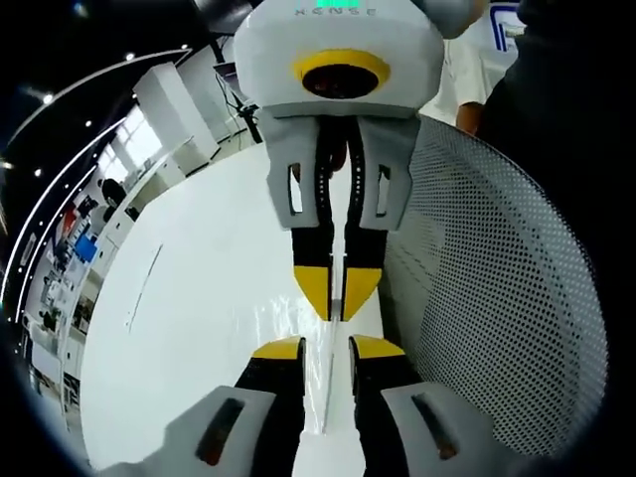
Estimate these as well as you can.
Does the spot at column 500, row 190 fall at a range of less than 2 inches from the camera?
No.
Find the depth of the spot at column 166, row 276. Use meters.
~0.396 meters.
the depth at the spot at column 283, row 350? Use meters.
~0.090 meters.
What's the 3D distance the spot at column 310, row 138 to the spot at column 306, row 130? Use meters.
~0.005 meters.
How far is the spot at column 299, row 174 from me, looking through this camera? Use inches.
~4.5 inches.
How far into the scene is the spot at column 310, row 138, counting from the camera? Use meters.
~0.105 meters.
